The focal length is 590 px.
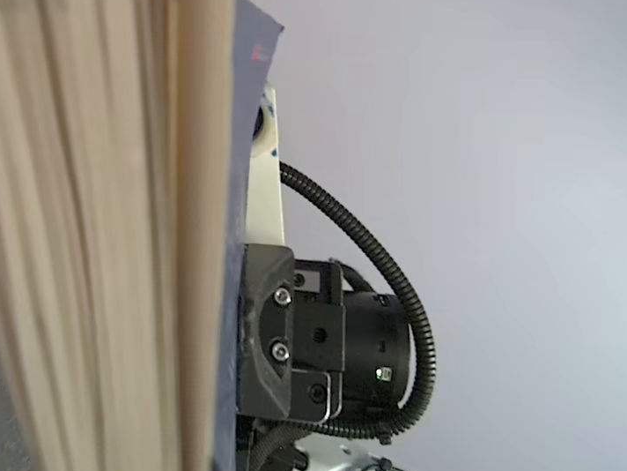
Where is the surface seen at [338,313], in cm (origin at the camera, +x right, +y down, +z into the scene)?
(0.8, 3.1, 28.1)

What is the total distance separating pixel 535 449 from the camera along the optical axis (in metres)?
0.863

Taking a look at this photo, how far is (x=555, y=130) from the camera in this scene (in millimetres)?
830

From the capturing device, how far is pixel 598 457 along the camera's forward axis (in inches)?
33.78

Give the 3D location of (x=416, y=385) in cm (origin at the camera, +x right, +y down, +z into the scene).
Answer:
(4.5, 6.8, 33.4)

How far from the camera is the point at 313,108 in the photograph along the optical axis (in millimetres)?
835

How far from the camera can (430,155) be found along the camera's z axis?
83.8 cm

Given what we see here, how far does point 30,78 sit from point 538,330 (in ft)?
2.806

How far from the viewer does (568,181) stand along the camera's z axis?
0.835 m

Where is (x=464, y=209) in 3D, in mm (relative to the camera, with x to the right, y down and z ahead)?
(176, -36, 841)

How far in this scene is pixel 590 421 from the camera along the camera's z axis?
855 millimetres

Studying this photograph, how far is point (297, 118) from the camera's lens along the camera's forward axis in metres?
0.837

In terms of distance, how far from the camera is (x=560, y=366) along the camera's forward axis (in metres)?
0.853
